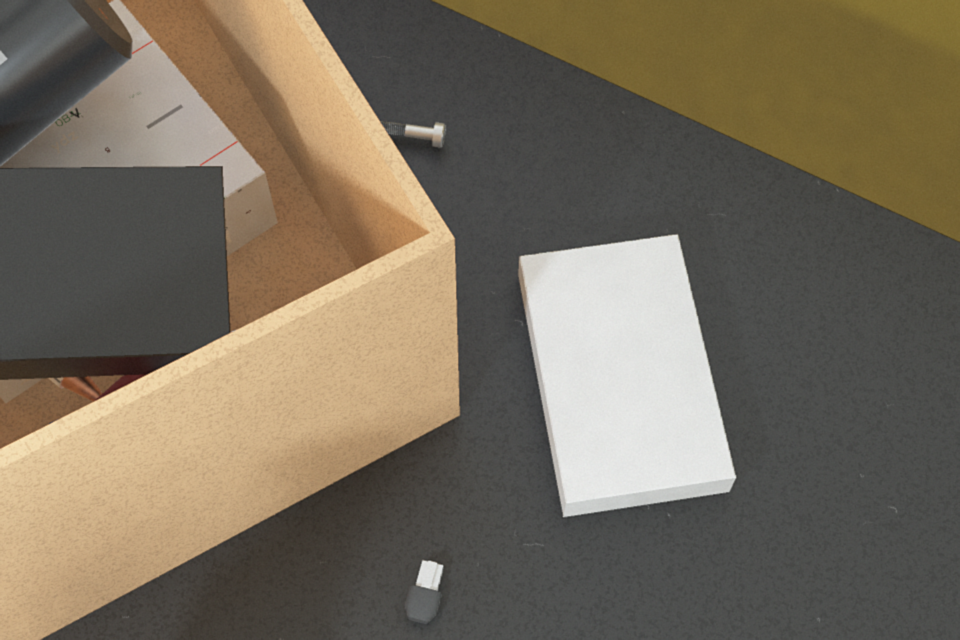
From the lens, the bolt at (418, 132) is about 95.0 cm away.
The camera sees the spot at (0, 314) at a depth of 75.0 cm.
The z-distance from the camera to the spot at (65, 407) is 88.1 cm.
The z-distance from the camera to the spot at (281, 511) is 85.8 cm.
In camera coordinates, the plug at (425, 593) has a depth of 82.6 cm.
The estimated depth of the box at (624, 376) from the camera is 86.4 cm.
